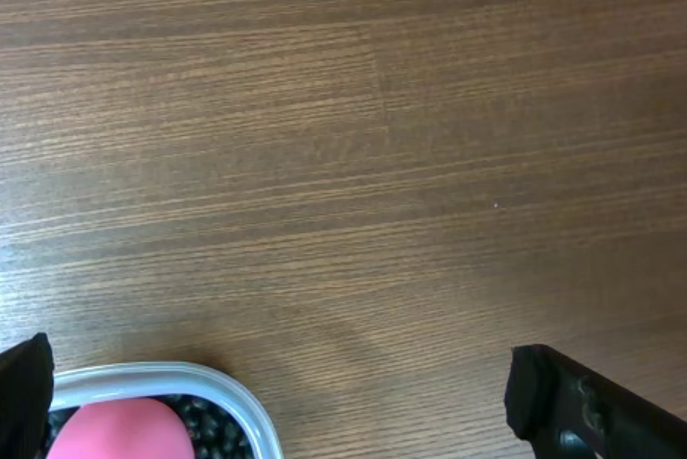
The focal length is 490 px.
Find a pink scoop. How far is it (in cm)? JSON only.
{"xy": [124, 428], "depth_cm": 20.2}
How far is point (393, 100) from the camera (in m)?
0.28
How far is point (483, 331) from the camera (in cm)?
27.2
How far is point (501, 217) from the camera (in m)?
0.28
